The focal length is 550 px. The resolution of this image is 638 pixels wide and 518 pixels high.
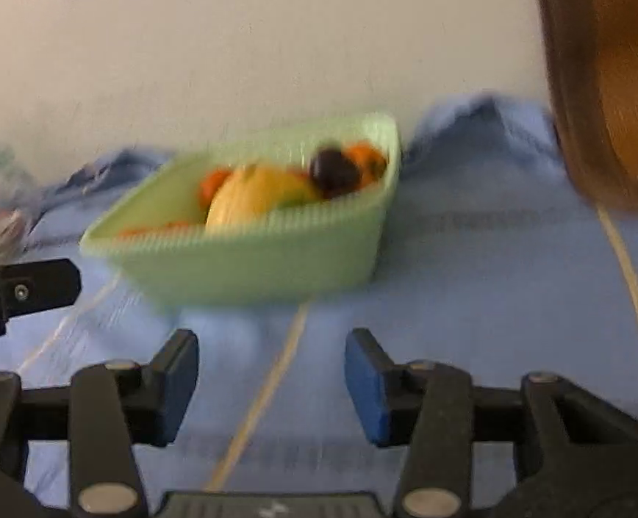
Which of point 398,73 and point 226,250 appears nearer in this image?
point 226,250

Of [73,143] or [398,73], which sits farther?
[73,143]

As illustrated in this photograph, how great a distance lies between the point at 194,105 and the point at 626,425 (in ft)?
1.365

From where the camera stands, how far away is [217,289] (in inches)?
10.59

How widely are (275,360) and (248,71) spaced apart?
25.4 centimetres

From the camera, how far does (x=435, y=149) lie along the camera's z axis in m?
0.387

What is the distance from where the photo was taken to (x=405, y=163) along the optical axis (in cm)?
38.7

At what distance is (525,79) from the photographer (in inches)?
14.05

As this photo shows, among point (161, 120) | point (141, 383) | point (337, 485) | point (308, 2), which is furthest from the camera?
point (161, 120)

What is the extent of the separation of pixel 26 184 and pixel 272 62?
257mm

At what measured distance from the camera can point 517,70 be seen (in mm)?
355

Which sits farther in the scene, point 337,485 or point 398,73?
point 398,73

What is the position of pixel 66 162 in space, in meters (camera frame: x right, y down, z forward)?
(-0.246, -0.093, 0.490)

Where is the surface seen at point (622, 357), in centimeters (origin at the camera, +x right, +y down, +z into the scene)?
(11.5, 3.9, 18.2)

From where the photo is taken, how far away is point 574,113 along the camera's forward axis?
0.339 m

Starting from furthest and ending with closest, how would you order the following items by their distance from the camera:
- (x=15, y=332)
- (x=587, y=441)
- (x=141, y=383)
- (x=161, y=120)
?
(x=161, y=120), (x=15, y=332), (x=141, y=383), (x=587, y=441)

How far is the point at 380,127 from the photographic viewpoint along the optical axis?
13.82 inches

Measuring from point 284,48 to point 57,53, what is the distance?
0.214 meters

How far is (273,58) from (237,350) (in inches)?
9.52

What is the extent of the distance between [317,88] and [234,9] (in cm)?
8.7

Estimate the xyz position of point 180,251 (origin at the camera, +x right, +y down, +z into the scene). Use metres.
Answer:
(-0.065, -0.003, 0.252)

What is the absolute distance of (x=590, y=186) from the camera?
0.302 meters

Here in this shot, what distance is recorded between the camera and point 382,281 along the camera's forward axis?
10.68 inches
